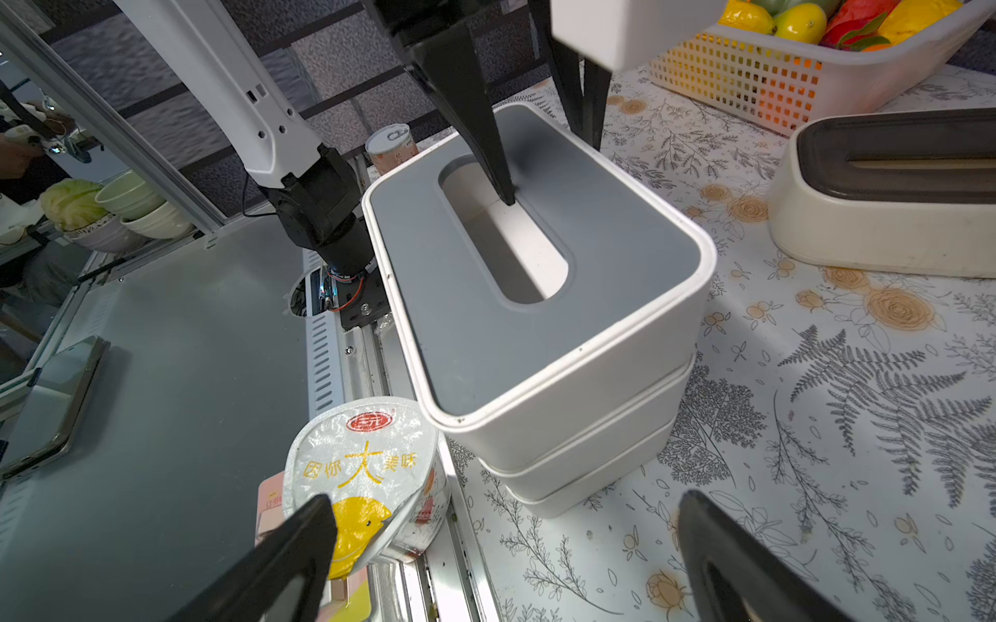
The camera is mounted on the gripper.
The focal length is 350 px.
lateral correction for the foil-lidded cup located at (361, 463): left
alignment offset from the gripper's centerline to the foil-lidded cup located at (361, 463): 8.7 cm to the left; 8.2 cm down
